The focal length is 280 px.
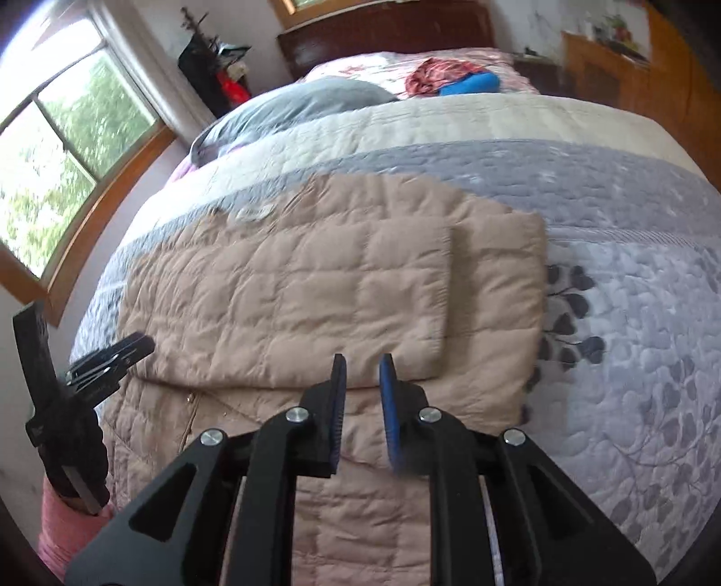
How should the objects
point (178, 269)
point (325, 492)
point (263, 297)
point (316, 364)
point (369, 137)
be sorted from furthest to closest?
point (369, 137)
point (178, 269)
point (263, 297)
point (316, 364)
point (325, 492)

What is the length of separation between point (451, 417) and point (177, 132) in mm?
2092

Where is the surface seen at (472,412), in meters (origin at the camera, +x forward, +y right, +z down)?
(0.136, 0.062, 0.065)

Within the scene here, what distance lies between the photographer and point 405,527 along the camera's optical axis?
0.400ft

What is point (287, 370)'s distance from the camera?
0.188 metres

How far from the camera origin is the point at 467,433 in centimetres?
6.6

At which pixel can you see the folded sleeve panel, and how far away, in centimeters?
[397,288], 19.0 centimeters

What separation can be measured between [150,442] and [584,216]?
0.493 metres

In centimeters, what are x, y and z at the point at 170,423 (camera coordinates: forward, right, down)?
(20.1, -18.8, 12.5)

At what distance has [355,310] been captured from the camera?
0.195 meters

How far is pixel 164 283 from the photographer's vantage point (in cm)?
28.5

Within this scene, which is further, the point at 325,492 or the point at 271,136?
the point at 271,136

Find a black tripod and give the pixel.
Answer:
(59,397)

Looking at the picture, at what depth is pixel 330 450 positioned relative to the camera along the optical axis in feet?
0.215

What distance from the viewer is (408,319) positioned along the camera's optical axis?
17.7cm

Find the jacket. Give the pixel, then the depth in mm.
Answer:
(288, 307), 209 mm

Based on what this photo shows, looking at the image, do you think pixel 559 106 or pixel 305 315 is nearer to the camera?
pixel 305 315

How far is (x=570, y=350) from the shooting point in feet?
0.502

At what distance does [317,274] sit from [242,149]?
0.520 m

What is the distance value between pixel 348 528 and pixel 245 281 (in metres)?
0.213
